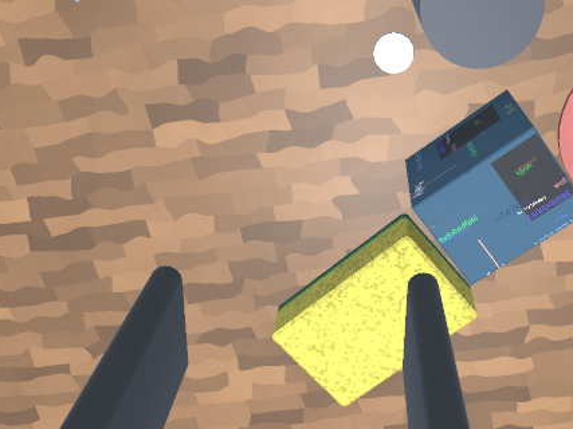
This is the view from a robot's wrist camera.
1. Are the gripper fingertips closer than 7 inches to the coin at <393, 52>? True or false?
False
2. Compute the lateral displacement of the box at <491, 189> from the center of the fingertips. Give it in inches. Spell it out.
Three inches to the right
3. What is the depth gap between the gripper fingertips and the box at <491, 189>, along the approach direction only in inches? Spell it out.
Eight inches
4. Along the approach vector, what's the offset from the TCP to the sponge at <367, 310> in inches? Spell it out.
Ten inches
5. Is the gripper going to be short of the spot at <318, 2> even after moving 8 inches in the direction it points? True or false?
True
6. My camera shows the spot at <318, 2>; should I move up or down in this frame to point straight at it?
Up
